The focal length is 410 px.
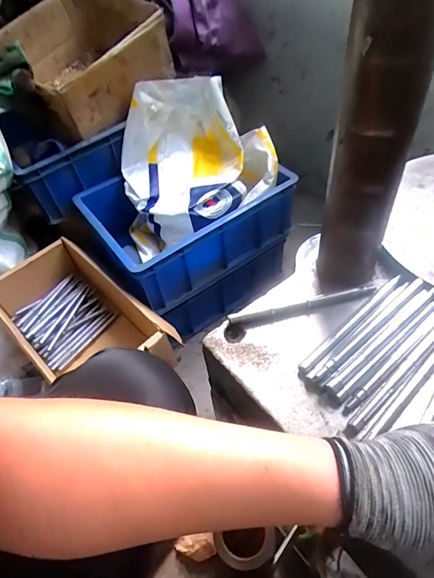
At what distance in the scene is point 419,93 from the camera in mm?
306

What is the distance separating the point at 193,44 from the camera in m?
0.948

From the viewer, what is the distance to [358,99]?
311mm

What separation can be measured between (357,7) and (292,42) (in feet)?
3.103

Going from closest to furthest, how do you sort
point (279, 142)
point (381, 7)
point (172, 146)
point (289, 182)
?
point (381, 7)
point (289, 182)
point (172, 146)
point (279, 142)

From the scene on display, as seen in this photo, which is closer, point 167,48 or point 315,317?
point 315,317

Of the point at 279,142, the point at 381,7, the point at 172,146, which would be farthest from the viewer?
the point at 279,142

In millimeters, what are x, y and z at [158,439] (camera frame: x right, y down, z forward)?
(-40, 102, 279)

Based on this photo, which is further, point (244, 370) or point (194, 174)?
point (194, 174)

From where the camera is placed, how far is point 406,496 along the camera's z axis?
24.8cm

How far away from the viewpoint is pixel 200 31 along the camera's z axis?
935mm

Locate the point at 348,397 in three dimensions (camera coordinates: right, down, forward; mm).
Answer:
(120, 99, 376)

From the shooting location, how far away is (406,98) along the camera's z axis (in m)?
0.306

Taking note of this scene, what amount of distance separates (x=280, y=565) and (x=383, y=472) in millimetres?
515

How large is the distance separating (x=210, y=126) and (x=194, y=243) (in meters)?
0.318

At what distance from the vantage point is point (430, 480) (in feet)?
0.820

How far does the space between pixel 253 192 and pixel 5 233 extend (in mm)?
568

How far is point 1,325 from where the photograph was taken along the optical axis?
815 millimetres

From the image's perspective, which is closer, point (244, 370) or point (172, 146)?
point (244, 370)

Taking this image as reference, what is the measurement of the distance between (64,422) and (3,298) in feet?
2.270

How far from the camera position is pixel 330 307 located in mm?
446

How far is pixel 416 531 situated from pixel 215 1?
1054 millimetres

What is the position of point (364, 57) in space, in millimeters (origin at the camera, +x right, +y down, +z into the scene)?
(102, -162, 286)
